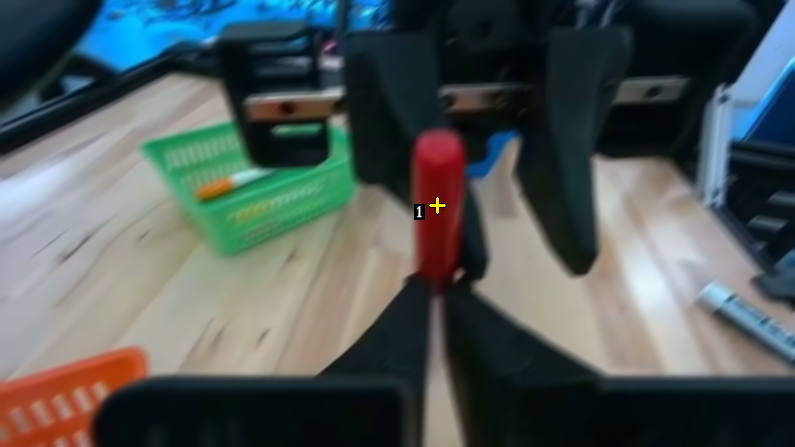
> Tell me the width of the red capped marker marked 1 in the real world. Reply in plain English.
Around 1.1 centimetres, I'd say.
